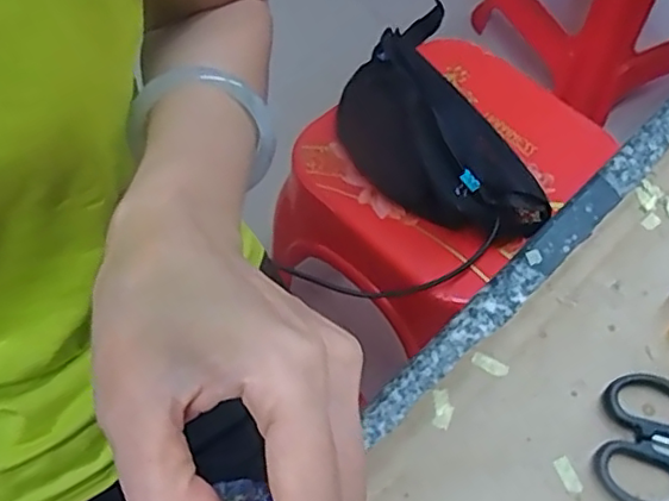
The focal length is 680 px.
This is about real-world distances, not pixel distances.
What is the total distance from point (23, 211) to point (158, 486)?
147 millimetres

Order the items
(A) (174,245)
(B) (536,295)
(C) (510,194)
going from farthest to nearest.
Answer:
(C) (510,194), (B) (536,295), (A) (174,245)

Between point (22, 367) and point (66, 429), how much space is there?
0.046 metres

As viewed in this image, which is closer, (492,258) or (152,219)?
(152,219)

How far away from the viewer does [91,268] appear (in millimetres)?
331

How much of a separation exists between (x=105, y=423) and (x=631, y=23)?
131.1 cm

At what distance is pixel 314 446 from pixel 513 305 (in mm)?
224

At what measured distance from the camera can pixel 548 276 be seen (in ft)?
1.229

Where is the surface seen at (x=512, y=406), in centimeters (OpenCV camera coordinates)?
(8.9, 7.8, 33.2)

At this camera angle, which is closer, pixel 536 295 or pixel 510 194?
pixel 536 295

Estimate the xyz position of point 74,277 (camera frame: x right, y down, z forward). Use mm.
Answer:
(-123, 14, 329)

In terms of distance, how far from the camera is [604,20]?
126.3 cm

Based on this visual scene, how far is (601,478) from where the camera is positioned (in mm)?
309

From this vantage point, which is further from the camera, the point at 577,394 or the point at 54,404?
the point at 54,404

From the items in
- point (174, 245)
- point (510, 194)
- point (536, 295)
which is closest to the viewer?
point (174, 245)

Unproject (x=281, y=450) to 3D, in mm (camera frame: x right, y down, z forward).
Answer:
(-13, 50, 169)

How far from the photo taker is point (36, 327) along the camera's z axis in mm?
342

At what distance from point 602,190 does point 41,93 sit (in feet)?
1.030

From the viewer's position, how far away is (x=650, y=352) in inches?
13.50

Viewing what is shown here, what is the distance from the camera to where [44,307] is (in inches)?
13.17

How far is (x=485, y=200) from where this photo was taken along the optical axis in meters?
0.646

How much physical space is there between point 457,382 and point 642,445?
0.092 meters

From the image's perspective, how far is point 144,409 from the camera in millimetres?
186
